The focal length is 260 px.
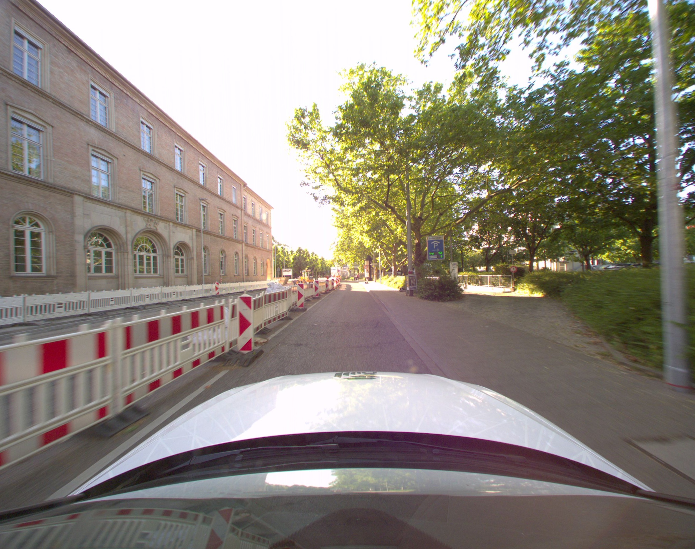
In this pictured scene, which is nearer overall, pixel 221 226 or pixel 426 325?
pixel 426 325

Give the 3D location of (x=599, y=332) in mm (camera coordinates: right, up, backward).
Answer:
(4760, -1139, -5009)

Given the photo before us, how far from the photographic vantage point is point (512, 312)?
28.5 ft

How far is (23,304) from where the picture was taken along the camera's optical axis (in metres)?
9.33

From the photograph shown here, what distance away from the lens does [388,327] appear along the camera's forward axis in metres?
7.47

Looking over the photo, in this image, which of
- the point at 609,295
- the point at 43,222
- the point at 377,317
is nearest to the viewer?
the point at 609,295

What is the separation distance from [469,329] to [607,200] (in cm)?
1420

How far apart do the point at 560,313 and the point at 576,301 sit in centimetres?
225

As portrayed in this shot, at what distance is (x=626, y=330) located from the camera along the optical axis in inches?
166

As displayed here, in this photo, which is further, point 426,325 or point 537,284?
point 537,284

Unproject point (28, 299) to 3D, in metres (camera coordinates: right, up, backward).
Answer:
(-11.76, -0.95, -9.44)

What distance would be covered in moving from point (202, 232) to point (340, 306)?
17.9m

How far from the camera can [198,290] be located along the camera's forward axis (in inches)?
774

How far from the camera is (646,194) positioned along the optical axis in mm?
11706

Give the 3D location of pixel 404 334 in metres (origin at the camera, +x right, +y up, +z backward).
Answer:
(1.33, -1.57, -6.70)

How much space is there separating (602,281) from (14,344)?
1549 cm

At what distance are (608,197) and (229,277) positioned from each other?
103 feet

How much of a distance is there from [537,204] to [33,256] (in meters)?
27.7

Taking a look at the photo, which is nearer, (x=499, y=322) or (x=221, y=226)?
(x=499, y=322)

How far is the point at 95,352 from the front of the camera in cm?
256

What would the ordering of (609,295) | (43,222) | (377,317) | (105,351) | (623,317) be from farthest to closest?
(43,222) > (377,317) > (609,295) > (623,317) > (105,351)

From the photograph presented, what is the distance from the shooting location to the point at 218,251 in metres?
26.8

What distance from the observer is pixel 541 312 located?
337 inches
